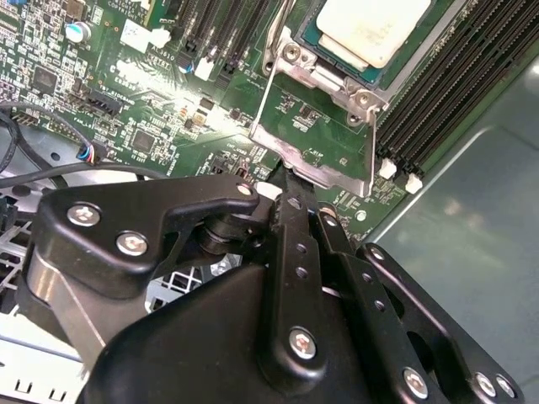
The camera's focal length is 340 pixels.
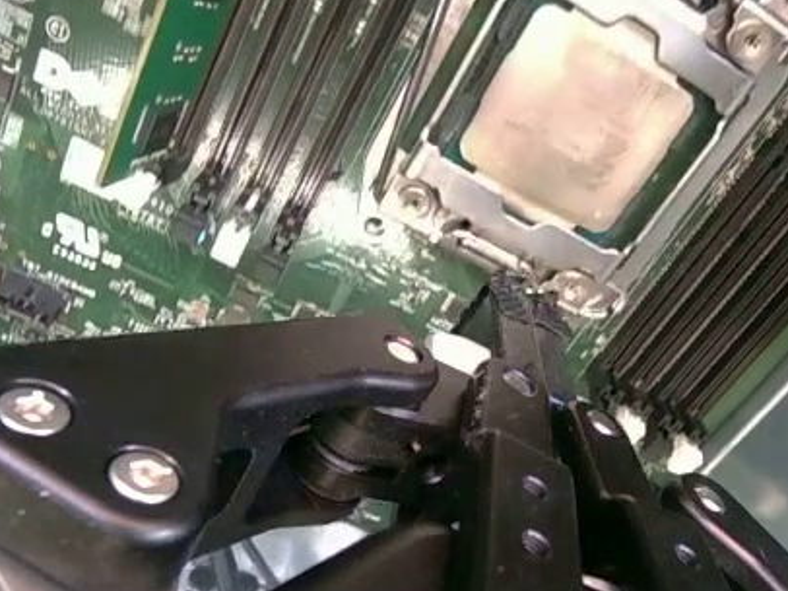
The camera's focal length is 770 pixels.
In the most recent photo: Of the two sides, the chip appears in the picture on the right.
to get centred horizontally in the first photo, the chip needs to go right.
